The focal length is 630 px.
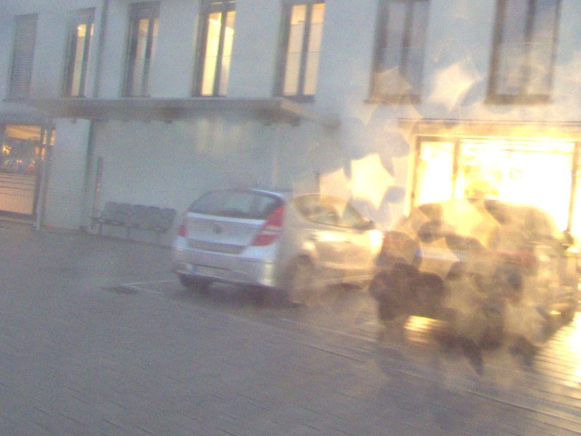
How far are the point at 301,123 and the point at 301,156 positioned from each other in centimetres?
67

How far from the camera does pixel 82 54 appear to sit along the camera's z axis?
62.5 ft

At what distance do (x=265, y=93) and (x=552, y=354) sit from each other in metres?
9.53

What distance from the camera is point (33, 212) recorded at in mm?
19493

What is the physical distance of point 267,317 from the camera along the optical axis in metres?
7.50

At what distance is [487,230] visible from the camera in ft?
19.4

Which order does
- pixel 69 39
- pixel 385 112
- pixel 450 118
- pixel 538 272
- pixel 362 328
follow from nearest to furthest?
pixel 538 272, pixel 362 328, pixel 450 118, pixel 385 112, pixel 69 39

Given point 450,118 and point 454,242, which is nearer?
point 454,242

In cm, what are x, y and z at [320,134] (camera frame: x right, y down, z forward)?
(66, -167, 1330)

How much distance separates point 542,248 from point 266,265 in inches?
131

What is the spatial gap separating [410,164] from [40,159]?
38.6ft

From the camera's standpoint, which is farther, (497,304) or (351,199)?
(351,199)

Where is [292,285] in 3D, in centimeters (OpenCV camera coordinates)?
(5, 81, 795)

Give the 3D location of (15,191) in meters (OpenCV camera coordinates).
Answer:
(-7.84, -0.71, 20.01)

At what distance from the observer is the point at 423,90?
1185 cm

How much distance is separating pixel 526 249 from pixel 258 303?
11.1 feet

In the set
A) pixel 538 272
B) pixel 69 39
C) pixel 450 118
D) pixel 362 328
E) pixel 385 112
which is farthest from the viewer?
pixel 69 39

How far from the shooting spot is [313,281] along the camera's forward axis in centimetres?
843

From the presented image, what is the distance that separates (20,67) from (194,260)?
14724 millimetres

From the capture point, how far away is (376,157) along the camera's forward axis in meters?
12.4

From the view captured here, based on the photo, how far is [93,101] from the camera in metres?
14.6

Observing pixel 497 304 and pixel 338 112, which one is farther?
pixel 338 112

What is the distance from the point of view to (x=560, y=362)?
6.04 meters
